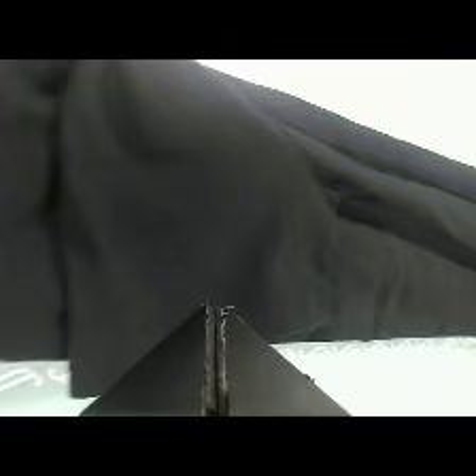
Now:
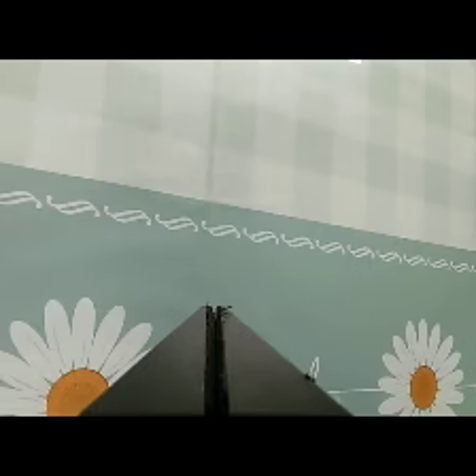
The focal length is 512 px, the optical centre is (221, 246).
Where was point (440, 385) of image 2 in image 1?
out of view
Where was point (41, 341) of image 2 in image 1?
out of view
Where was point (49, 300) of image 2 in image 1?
out of view
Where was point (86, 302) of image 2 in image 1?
out of view
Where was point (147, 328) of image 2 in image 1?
out of view
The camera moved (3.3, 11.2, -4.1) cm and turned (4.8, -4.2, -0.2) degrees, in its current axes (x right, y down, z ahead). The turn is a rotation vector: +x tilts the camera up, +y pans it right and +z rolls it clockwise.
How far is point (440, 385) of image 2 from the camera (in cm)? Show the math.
In image 1: out of view, so can't triangulate
Estimated depth ≈ 46.9 cm
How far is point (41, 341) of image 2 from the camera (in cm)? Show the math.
In image 1: out of view, so can't triangulate
Estimated depth ≈ 28.9 cm
